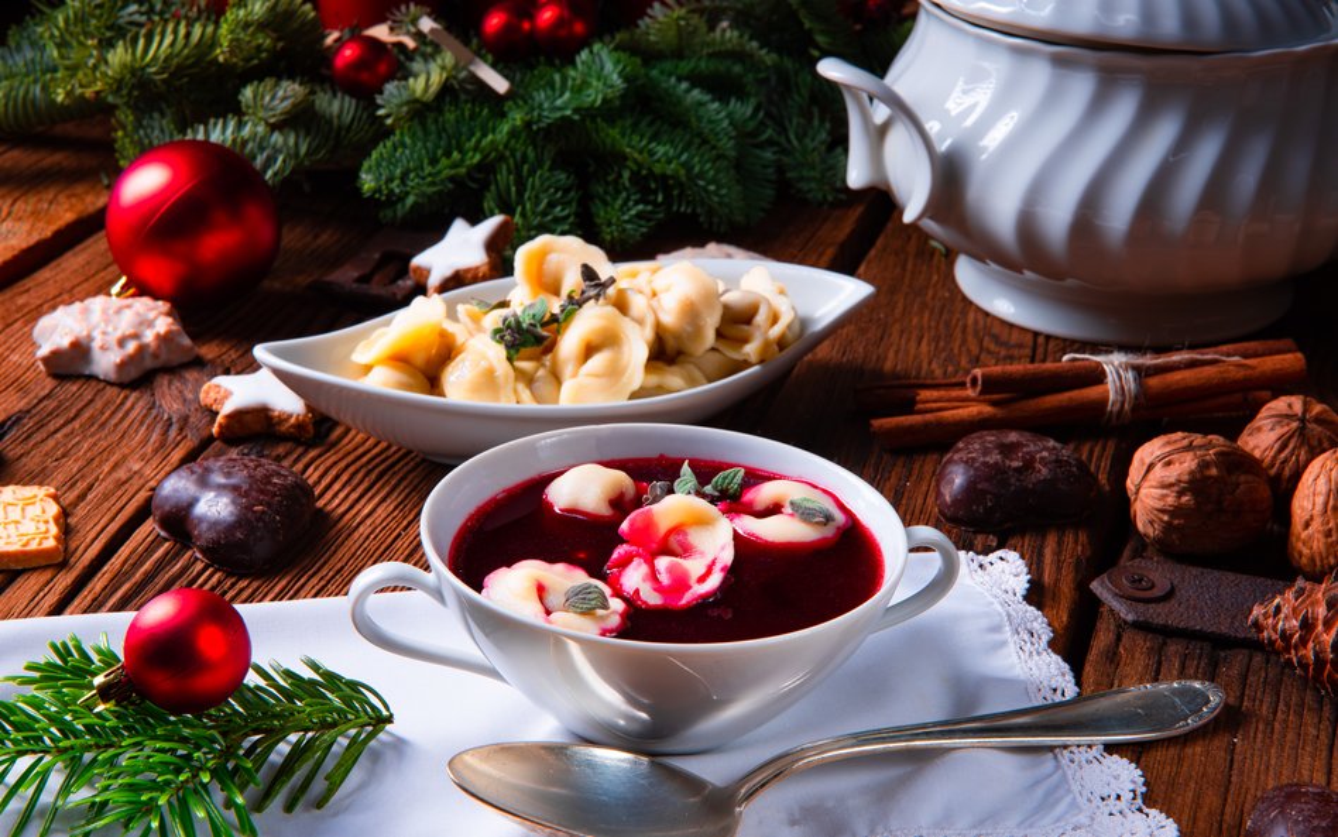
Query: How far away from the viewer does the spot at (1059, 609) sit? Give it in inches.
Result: 25.0 inches
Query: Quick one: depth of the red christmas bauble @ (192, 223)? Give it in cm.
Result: 80.3 centimetres
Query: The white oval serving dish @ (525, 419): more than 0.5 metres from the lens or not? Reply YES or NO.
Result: YES
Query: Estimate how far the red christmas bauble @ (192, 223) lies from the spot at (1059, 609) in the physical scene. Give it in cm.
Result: 37.0 centimetres
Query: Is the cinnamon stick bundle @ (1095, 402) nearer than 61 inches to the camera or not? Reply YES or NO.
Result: YES
